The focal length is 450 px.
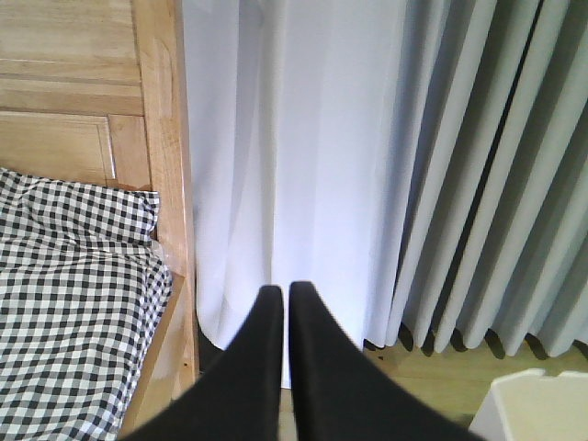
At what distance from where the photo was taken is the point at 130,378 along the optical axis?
640mm

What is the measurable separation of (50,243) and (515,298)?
117.0cm

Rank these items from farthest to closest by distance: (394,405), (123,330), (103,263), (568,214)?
(568,214) > (103,263) > (123,330) > (394,405)

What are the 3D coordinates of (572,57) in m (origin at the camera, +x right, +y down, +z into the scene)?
(0.588, -0.294, 0.938)

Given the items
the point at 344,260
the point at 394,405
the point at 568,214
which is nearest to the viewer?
the point at 394,405

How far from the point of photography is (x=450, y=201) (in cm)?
112.7

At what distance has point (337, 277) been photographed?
103.5cm

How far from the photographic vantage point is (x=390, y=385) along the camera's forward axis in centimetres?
7.4

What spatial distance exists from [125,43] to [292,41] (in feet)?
0.928

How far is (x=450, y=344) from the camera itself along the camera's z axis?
1.393m

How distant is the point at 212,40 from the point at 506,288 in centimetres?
104.6

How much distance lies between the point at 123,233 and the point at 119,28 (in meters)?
0.356

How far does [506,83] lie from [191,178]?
2.238ft

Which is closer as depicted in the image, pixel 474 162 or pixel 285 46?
pixel 285 46

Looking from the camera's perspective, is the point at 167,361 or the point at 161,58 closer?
the point at 161,58

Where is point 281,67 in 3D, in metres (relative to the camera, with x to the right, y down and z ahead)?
(-0.006, -0.239, 0.818)

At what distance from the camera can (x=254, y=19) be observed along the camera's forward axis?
2.808 feet

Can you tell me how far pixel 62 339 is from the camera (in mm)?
630

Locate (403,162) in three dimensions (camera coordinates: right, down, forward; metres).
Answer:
(0.269, -0.088, 1.036)

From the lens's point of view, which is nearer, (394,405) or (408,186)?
(394,405)

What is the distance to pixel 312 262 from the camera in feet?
3.361

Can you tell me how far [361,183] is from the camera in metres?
0.952

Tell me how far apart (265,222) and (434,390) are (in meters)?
0.699
